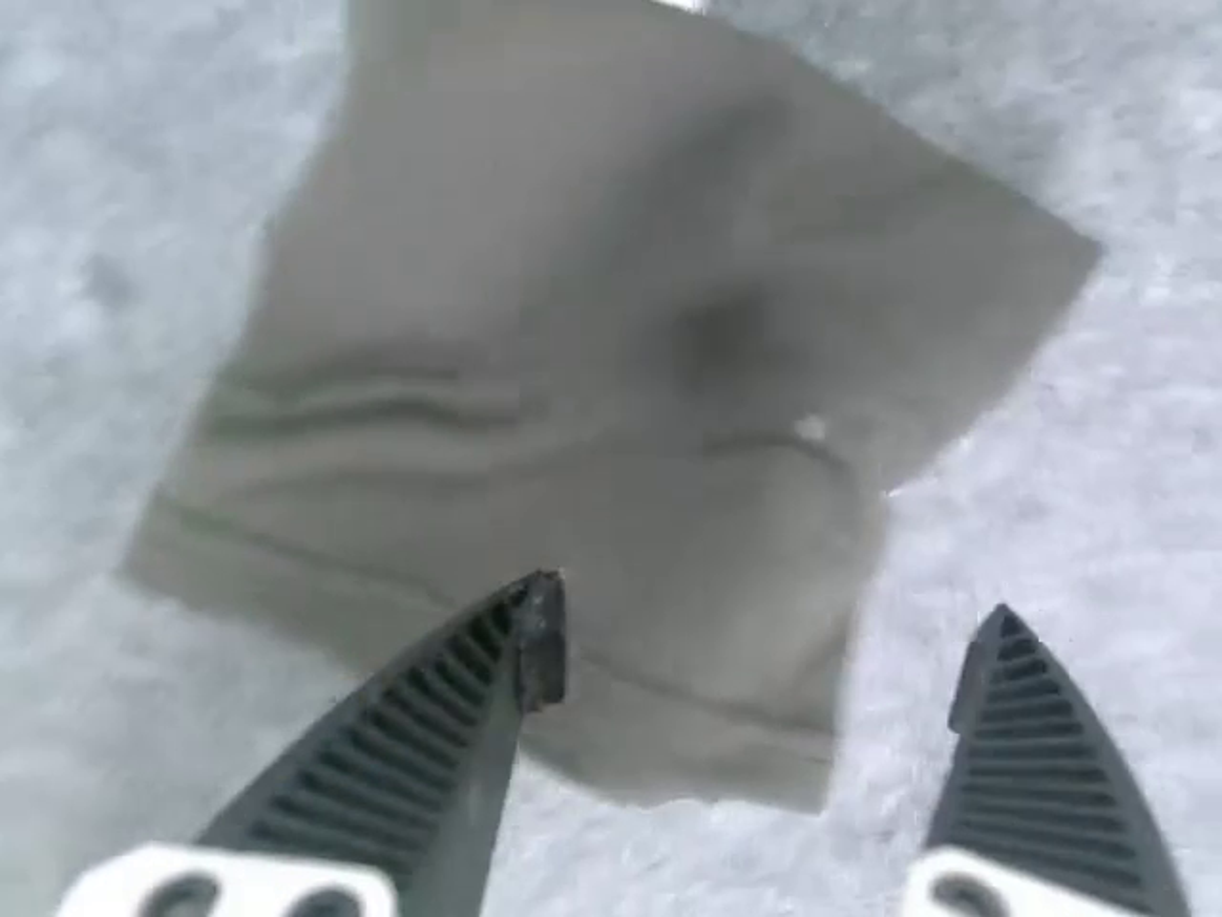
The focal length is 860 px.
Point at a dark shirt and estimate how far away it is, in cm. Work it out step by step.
Position in the image: (613, 383)
Endpoints: (269, 229), (884, 505)
Size in the image = sqrt((884 - 269)^2 + (505 - 229)^2) = 674 px
Real size ≈ 16.8 cm
Distance = focal length * real size / size in the image = 860 * 16.8 / 674 = 21.4 cm
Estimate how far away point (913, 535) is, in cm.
24.2
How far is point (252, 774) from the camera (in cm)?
23.5
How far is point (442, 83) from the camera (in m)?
0.194
